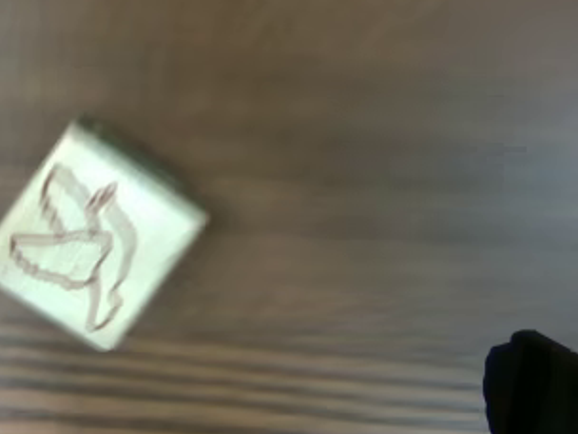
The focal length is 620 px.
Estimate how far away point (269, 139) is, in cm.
13.4
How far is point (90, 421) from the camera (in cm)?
13.7
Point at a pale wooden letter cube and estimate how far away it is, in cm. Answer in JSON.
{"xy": [88, 242], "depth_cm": 10.2}
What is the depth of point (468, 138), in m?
0.140
